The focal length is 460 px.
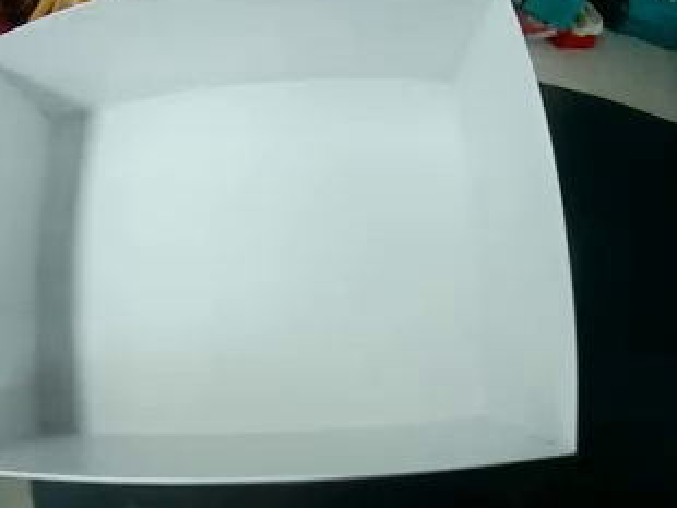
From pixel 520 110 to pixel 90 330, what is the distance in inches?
13.77

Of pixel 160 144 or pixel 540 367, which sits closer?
pixel 540 367

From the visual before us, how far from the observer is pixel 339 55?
0.353 metres

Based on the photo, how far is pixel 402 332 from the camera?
1.116 feet

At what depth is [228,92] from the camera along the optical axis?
0.381 m

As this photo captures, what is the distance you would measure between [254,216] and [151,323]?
0.115 m

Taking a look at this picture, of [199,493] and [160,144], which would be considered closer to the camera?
[199,493]

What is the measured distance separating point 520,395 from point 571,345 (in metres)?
0.069

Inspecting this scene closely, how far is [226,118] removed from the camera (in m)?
0.375

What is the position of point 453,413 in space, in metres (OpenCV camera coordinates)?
(0.088, 0.118, 0.328)

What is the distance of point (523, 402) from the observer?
0.254 meters

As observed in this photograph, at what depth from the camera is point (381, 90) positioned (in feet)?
1.262

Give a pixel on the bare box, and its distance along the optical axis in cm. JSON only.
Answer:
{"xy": [250, 221], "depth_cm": 35.5}

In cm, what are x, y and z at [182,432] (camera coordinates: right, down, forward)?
(-12.0, 13.3, 31.9)

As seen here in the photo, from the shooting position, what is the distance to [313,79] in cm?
38.4

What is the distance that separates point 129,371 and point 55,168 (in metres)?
0.205

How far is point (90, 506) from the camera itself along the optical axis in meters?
0.300
